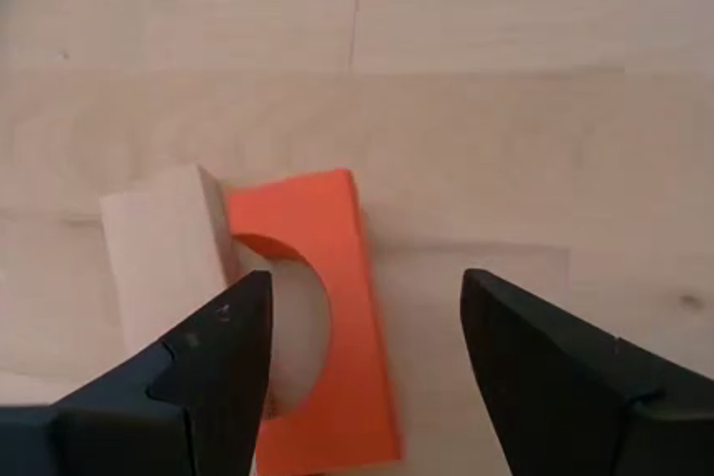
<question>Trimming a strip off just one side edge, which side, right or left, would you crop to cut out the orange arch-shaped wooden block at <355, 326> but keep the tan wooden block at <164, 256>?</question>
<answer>right</answer>
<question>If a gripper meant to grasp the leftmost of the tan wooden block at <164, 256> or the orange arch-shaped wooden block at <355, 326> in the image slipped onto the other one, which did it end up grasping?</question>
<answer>the orange arch-shaped wooden block</answer>
